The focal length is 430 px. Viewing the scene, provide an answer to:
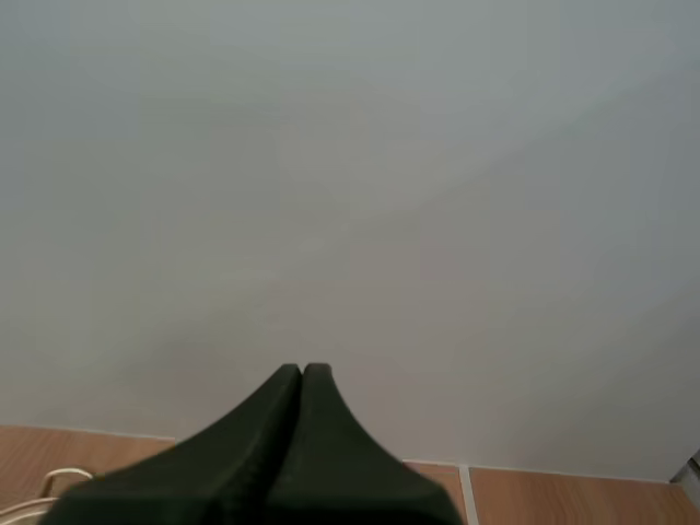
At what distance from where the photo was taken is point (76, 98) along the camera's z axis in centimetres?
28.4

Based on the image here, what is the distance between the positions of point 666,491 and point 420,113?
1.823 ft

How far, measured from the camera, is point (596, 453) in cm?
49.2

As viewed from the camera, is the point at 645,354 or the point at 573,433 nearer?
the point at 645,354

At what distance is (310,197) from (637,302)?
291 millimetres

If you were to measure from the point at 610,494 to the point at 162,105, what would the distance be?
0.621 m

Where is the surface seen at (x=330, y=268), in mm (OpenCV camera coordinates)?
(-18, 1, 356)

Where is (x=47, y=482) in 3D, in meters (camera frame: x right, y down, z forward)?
(-0.284, 0.201, 0.391)

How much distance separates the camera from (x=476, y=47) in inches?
9.98

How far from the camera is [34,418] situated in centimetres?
51.8

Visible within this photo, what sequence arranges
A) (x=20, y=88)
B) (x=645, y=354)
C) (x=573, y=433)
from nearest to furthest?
(x=20, y=88)
(x=645, y=354)
(x=573, y=433)

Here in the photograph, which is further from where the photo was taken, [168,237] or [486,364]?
[486,364]

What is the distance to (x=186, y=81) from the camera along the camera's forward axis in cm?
27.4

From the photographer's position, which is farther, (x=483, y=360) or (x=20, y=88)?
(x=483, y=360)

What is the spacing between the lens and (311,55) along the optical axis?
261 mm

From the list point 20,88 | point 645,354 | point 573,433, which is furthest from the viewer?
point 573,433

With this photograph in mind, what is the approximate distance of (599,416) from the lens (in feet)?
1.481

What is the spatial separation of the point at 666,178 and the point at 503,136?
123 mm

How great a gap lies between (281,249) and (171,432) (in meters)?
0.323

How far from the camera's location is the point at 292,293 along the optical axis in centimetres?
37.4

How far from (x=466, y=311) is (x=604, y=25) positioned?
0.227 m

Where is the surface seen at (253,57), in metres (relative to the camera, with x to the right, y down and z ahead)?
(-0.062, -0.131, 0.263)

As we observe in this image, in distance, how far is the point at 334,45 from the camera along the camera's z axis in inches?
10.12
